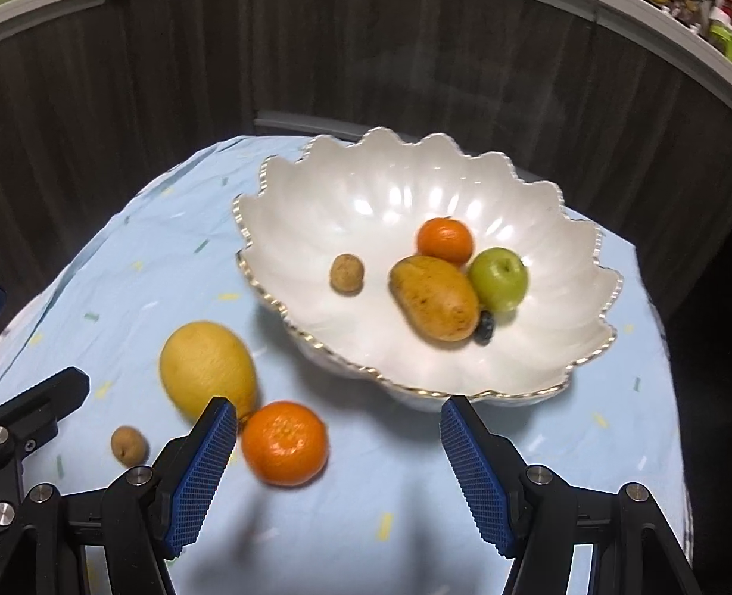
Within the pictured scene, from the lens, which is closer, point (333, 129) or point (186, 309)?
point (186, 309)

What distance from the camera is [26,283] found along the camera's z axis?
1.860ft

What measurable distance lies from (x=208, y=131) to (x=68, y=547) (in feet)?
2.847

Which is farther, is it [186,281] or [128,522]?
[186,281]

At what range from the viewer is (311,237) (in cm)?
29.7

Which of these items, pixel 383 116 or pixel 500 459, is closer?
pixel 500 459

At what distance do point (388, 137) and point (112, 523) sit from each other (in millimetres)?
358

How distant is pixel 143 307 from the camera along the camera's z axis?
9.48 inches

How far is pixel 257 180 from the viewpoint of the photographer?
1.221ft

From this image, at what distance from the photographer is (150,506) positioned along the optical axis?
6.2 centimetres

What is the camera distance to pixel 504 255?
0.249 m

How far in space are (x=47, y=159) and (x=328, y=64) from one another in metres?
0.631

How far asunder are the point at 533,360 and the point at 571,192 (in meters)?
0.499

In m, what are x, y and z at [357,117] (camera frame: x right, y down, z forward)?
(-0.011, -0.335, 0.623)

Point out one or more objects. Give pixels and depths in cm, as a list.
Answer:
- white scalloped bowl (308, 192): 30.4 cm
- small brown fruit (129, 444): 15.9 cm
- big yellow fruit (207, 367): 16.9 cm
- dark berry (484, 332): 24.5 cm

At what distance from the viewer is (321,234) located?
12.06 inches

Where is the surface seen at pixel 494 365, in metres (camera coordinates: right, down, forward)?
(0.088, 0.046, 0.237)

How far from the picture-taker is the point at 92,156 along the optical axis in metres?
0.654
